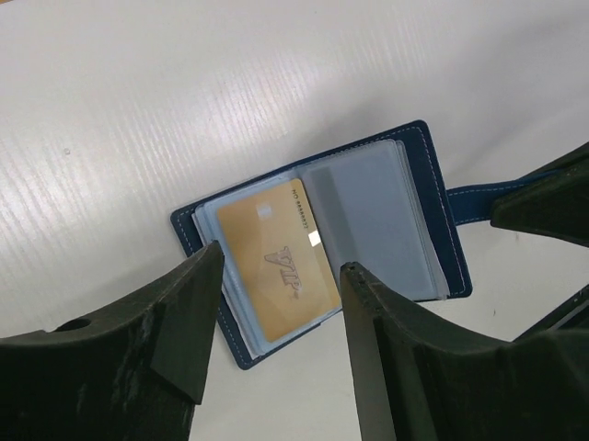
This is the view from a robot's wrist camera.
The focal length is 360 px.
Determine if the end effector, advanced 8 centimetres along its pointing direction, would still be short of the gold card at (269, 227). -> nope
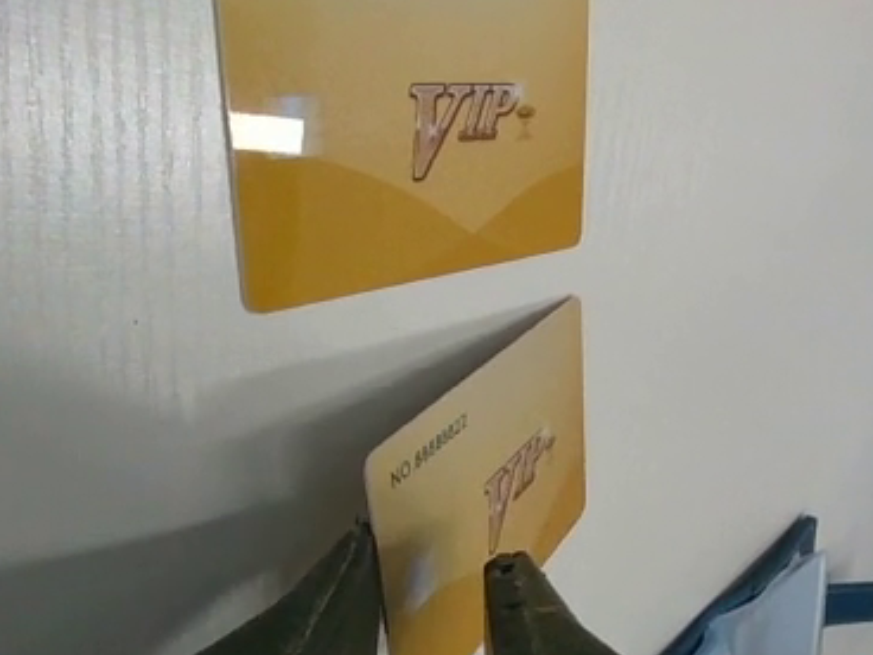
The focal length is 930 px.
Determine if the end effector, advanced 10 centimetres along its pointing direction, would still be short of the gold card at (406, 74). -> nope
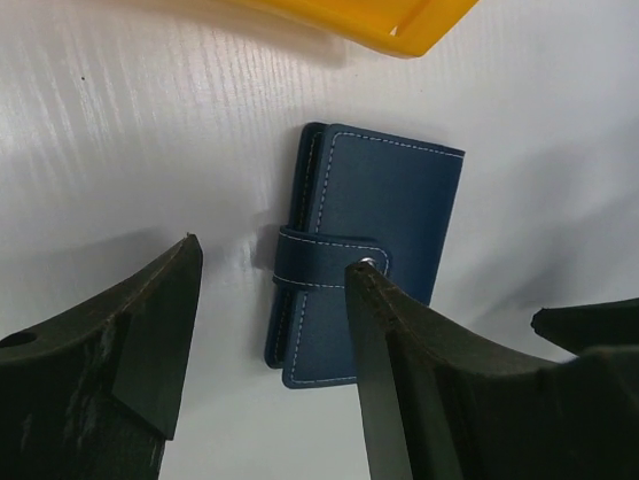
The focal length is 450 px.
Determine if the end effector, advanced 1.7 centimetres along its pointing direction, would still be short of the card holder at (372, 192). -> yep
